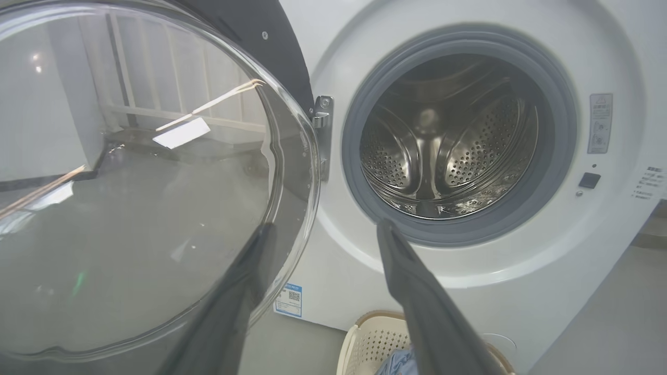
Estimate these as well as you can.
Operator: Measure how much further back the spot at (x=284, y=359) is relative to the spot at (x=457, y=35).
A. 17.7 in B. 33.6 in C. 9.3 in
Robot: C. 9.3 in
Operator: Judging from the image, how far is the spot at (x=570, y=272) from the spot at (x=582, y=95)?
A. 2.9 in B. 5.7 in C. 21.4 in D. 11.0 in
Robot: D. 11.0 in
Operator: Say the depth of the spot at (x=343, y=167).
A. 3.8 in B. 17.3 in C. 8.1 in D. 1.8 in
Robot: B. 17.3 in
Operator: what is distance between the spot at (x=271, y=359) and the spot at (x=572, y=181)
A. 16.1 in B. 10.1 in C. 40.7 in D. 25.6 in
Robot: D. 25.6 in
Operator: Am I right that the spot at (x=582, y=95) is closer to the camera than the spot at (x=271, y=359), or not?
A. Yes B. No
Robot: A. Yes
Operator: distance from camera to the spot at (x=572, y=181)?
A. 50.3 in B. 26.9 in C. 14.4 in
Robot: C. 14.4 in
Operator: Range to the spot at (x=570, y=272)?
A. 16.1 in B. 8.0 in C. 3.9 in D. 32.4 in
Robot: A. 16.1 in
